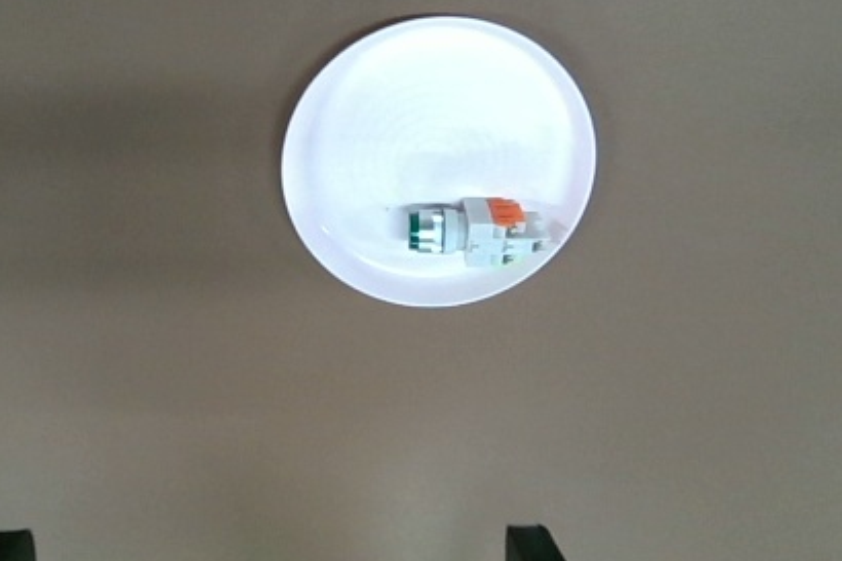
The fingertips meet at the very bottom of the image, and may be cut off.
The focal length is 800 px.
1. Give me the side offset to the small white plate at x=440, y=109, measured from the fingertips. Round it.
8 centimetres right.
2. Give the depth of the small white plate at x=440, y=109 relative to the camera. Round it.
47 centimetres.
3. If I want the jaws centered on the small white plate at x=440, y=109 vertically in the wrist view, how far up or down do I go? Round it.
11 centimetres up.
